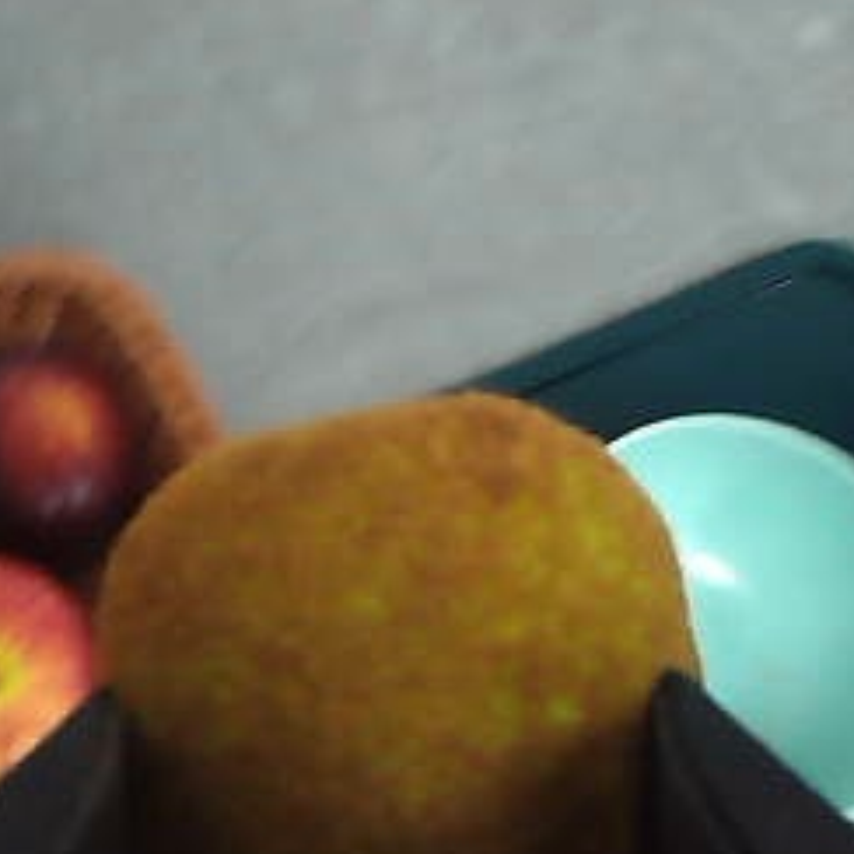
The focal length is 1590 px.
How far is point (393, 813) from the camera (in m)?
0.108
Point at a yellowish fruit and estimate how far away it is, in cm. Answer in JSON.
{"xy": [397, 733], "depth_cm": 10.9}
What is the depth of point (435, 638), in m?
0.112
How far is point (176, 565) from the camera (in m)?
0.120
